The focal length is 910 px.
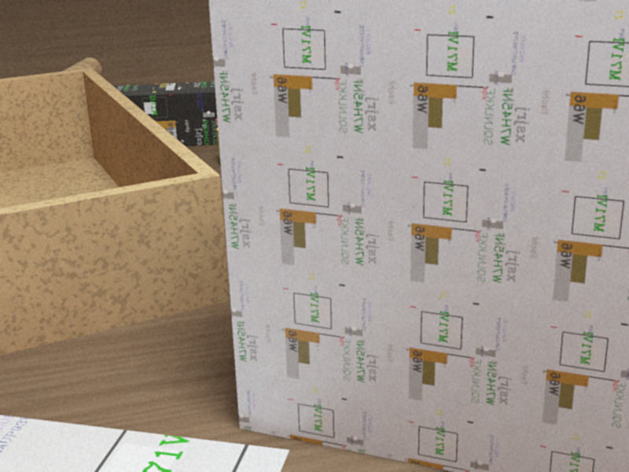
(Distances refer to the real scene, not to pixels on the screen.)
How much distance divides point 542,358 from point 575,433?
0.03 m

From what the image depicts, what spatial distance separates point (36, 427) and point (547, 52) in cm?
27.0

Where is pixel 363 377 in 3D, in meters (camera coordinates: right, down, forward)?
(0.020, 0.057, 0.364)

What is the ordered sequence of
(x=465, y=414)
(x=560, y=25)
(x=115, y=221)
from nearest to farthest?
(x=560, y=25), (x=465, y=414), (x=115, y=221)

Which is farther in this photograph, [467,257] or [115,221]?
[115,221]

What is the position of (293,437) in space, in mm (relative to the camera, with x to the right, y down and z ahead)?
(-9, 87, 389)

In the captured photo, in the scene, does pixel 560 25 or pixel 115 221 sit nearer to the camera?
pixel 560 25

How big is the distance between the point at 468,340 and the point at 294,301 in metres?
0.07

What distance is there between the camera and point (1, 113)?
705 millimetres

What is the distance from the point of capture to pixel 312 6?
312mm

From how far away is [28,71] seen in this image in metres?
1.07

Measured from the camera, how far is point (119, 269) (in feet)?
1.56

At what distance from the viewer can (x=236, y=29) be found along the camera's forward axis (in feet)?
1.07

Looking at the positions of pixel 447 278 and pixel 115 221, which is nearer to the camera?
pixel 447 278

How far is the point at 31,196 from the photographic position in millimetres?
669

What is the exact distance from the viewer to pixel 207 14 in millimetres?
1401

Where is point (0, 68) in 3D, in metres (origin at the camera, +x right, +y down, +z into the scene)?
(-0.378, -0.202, 1.090)

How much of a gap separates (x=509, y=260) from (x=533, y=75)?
0.221 feet

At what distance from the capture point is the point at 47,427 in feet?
1.32

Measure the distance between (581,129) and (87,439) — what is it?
24.4cm

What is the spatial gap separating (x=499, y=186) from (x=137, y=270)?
233 mm

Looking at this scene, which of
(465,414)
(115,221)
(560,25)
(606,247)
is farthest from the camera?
(115,221)

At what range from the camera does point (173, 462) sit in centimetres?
37.8
